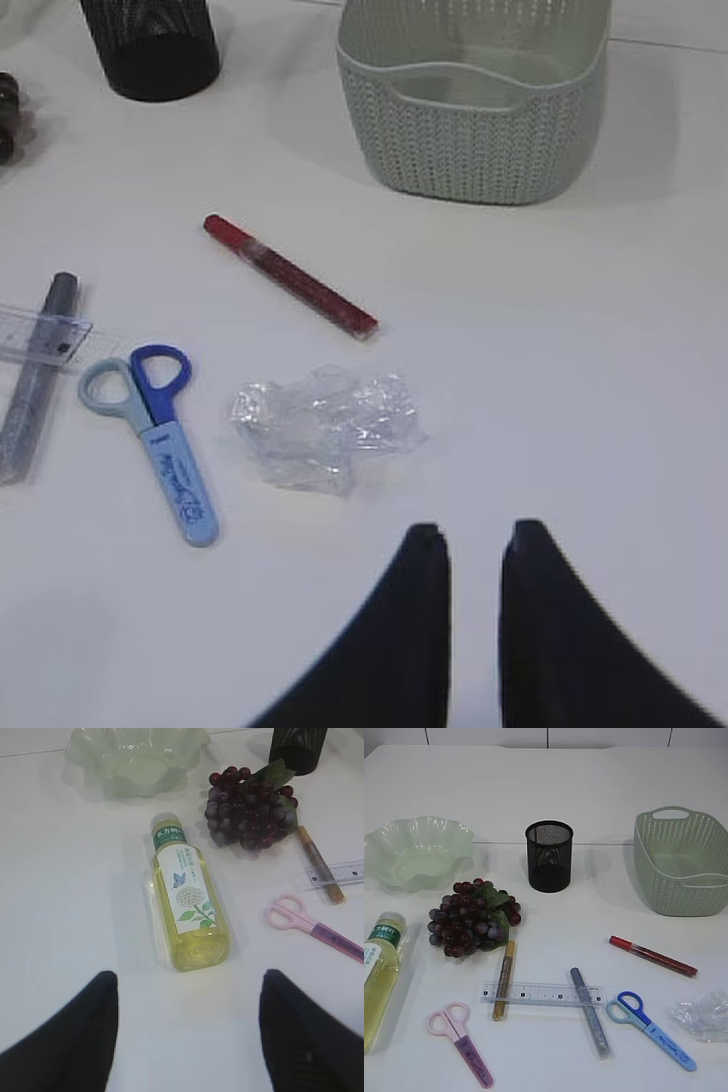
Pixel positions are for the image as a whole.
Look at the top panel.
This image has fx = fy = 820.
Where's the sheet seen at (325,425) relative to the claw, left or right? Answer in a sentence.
I'd say left.
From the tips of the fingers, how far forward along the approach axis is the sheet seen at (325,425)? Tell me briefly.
0.267 metres along the approach axis.
